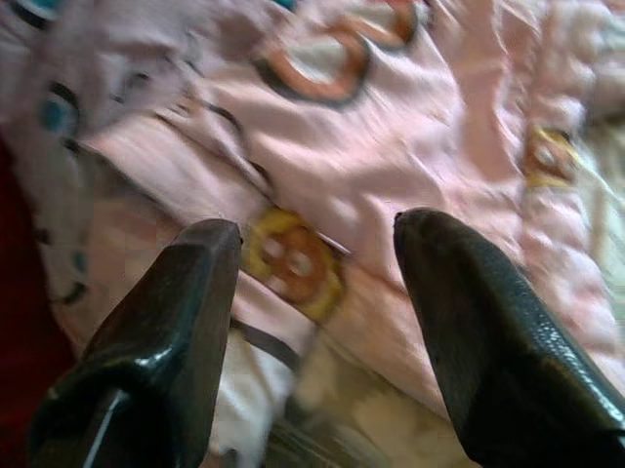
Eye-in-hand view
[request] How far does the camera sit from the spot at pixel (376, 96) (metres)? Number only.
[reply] 0.268
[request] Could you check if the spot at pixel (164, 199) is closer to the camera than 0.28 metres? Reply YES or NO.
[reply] YES.
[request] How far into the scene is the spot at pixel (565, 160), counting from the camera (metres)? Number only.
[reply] 0.296
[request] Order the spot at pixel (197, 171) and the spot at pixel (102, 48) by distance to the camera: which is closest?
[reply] spot at pixel (197, 171)
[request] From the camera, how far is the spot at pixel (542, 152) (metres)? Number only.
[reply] 0.297
